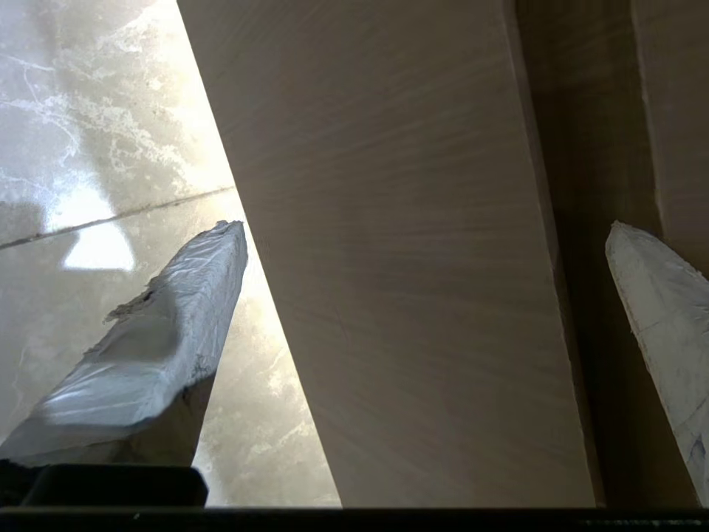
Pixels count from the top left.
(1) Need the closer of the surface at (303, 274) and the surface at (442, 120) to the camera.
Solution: the surface at (442, 120)
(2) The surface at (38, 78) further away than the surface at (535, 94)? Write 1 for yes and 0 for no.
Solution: 1
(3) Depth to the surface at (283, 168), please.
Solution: ~24.4 centimetres
